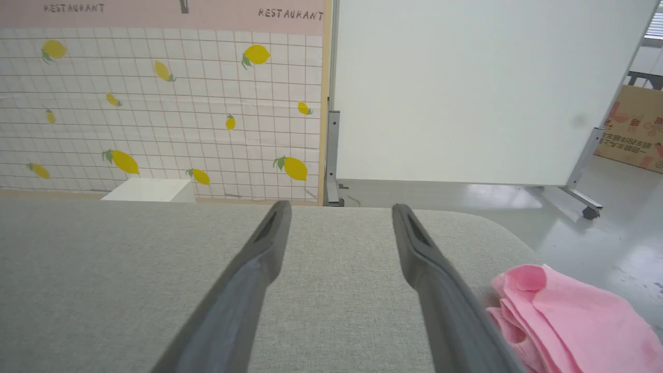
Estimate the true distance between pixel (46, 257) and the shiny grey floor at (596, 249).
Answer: roughly 1.412 m
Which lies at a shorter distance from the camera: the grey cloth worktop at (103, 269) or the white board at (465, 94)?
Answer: the grey cloth worktop
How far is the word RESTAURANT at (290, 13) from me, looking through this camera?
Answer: roughly 0.683 m
